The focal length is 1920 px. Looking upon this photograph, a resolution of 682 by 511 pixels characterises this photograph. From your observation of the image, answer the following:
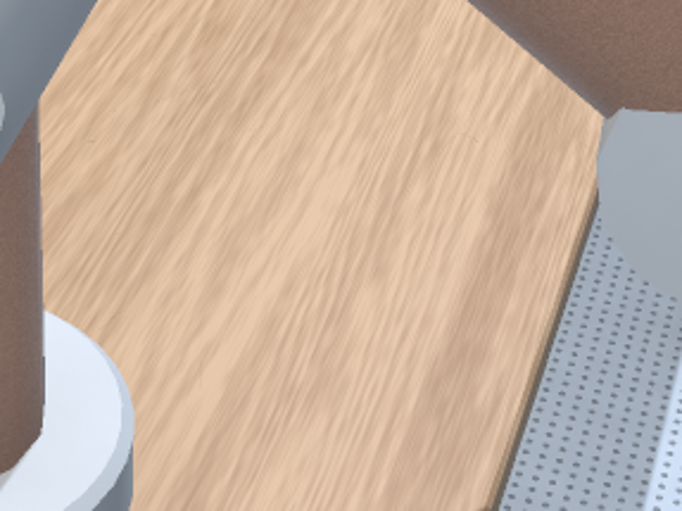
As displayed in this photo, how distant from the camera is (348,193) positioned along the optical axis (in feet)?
2.58

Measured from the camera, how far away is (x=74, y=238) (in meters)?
0.75

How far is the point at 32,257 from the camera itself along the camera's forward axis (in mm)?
559

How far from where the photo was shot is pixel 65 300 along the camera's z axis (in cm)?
71.6

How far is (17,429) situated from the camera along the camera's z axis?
23.07 inches

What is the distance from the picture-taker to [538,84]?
86.4 centimetres

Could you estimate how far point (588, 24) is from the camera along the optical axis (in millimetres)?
567
